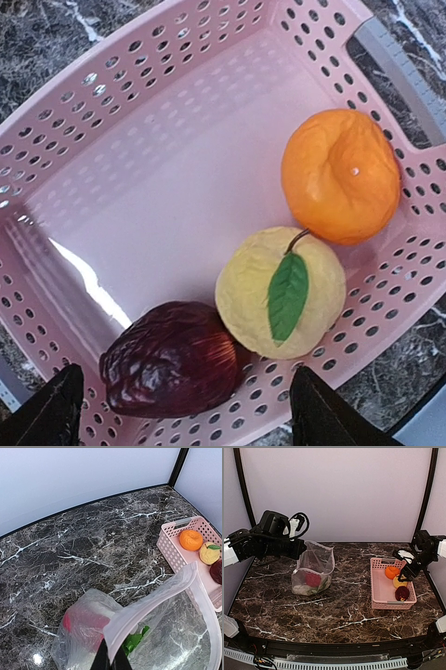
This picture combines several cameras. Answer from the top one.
The arm's lateral step to align the jaws with the maroon fruit located at <172, 359> is 0.8 cm left.
Measured along the approach axis, the fingertips are short of the maroon fruit located at <172, 359> by 5.1 cm.
